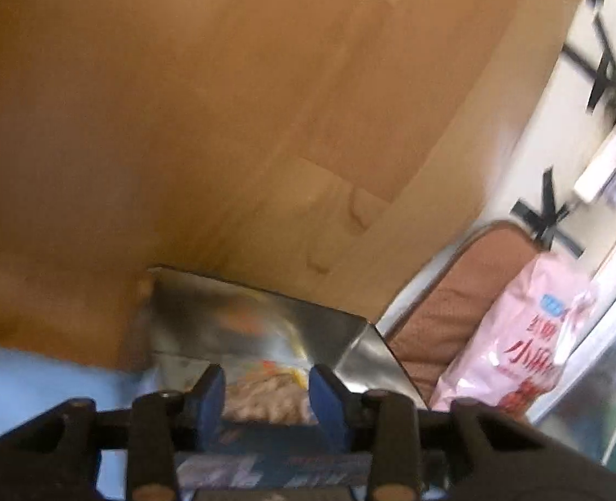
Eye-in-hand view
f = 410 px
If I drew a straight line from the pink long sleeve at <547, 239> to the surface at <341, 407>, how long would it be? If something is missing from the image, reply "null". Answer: null
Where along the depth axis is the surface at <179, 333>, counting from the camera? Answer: 0.209 m
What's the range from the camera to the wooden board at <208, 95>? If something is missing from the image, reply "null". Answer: 0.219 m
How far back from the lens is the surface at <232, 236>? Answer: 0.282 m
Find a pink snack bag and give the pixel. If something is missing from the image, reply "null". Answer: <521, 347>
